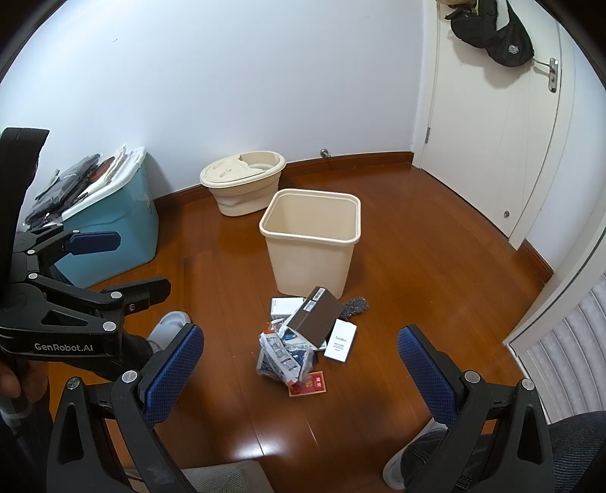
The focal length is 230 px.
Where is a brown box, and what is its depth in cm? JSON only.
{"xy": [312, 322], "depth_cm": 54.8}
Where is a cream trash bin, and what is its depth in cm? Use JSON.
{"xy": [314, 242], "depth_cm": 52.0}
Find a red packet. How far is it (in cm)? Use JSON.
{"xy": [314, 384], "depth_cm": 50.3}
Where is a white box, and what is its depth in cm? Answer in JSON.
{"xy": [283, 307], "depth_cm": 61.6}
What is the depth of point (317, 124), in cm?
110.8
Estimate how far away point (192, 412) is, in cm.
45.8
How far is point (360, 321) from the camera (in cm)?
64.6
